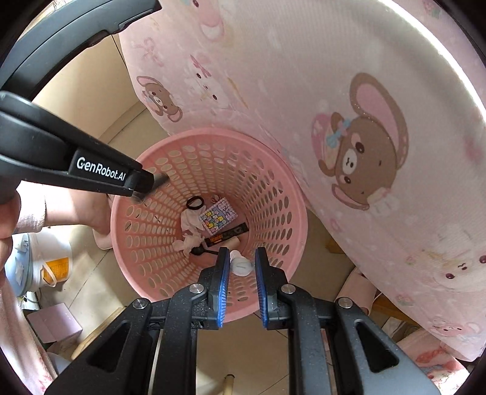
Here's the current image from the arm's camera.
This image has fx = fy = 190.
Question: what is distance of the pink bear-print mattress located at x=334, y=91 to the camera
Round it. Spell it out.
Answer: Two inches

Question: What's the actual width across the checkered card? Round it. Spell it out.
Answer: Three inches

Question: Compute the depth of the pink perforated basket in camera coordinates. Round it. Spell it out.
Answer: Eleven inches

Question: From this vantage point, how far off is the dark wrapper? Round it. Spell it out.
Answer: Sixteen inches

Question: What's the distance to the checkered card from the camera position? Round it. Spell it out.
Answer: Sixteen inches

